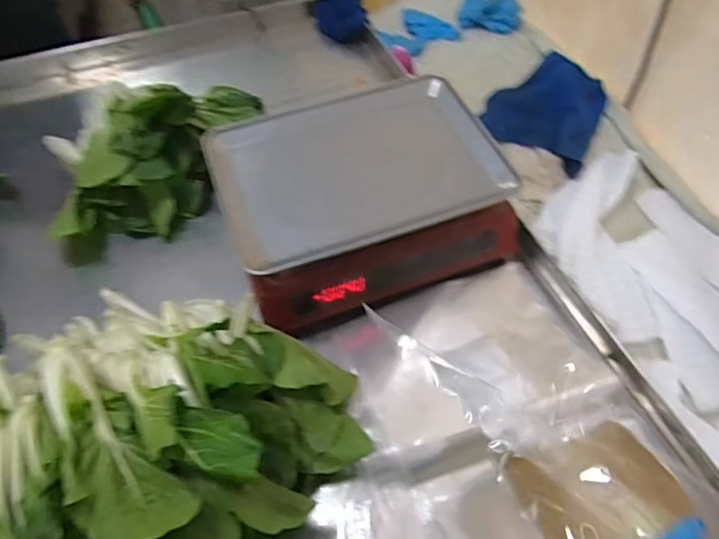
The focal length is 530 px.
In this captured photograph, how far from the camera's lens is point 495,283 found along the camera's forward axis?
0.658 m

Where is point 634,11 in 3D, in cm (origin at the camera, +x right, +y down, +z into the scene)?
(40.3, -37.7, 75.6)

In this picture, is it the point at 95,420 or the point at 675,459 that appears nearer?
the point at 95,420

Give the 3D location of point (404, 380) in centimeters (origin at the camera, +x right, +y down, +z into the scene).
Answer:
(5.2, 12.5, 58.3)

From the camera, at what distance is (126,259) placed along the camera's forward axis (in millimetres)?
704

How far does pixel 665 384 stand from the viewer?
1.803ft

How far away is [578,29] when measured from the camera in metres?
0.875

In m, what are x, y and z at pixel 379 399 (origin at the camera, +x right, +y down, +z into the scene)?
(0.023, 0.144, 0.577)

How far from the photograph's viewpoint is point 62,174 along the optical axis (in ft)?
2.798

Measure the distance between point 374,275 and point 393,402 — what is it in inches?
5.72

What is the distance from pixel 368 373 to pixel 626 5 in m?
0.663

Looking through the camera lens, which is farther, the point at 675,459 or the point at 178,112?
the point at 178,112

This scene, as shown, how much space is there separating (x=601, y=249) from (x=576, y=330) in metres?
0.128

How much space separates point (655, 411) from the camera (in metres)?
0.537

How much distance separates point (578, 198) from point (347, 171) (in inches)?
11.90

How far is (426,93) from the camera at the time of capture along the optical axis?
27.81 inches

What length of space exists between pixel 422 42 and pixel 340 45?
0.555ft

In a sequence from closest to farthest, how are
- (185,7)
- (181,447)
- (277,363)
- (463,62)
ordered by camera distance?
1. (181,447)
2. (277,363)
3. (463,62)
4. (185,7)

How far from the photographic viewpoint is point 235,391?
0.487m

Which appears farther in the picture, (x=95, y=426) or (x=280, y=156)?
(x=280, y=156)

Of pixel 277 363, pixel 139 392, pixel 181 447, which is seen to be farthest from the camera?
pixel 277 363

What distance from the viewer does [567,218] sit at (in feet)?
2.160

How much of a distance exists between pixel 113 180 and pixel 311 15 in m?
0.574
